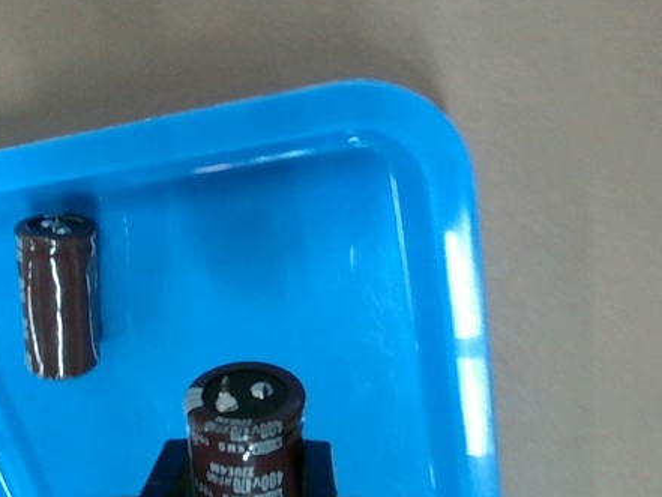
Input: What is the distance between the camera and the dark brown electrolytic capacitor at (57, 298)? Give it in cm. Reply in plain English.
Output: The distance from the camera to the dark brown electrolytic capacitor at (57, 298) is 21.1 cm.
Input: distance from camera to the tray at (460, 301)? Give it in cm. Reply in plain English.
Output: The distance between the lens and the tray at (460, 301) is 19.8 cm.
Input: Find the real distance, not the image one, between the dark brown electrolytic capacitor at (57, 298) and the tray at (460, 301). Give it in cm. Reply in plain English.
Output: The distance of the dark brown electrolytic capacitor at (57, 298) from the tray at (460, 301) is about 14.6 cm.
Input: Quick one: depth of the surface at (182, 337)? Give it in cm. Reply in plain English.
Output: Seen from the camera, the surface at (182, 337) lies at a depth of 24.1 cm.
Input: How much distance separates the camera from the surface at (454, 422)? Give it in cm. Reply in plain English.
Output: Relative to the camera, the surface at (454, 422) sits at a depth of 22.1 cm.
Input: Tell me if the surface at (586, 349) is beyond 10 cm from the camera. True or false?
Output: true
